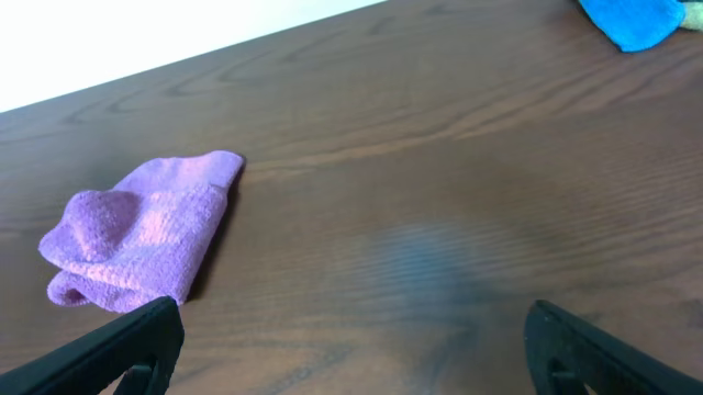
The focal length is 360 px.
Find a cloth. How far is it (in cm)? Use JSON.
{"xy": [127, 240], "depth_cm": 32.4}
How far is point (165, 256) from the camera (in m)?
0.294
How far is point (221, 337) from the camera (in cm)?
27.6
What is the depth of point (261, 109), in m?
0.462
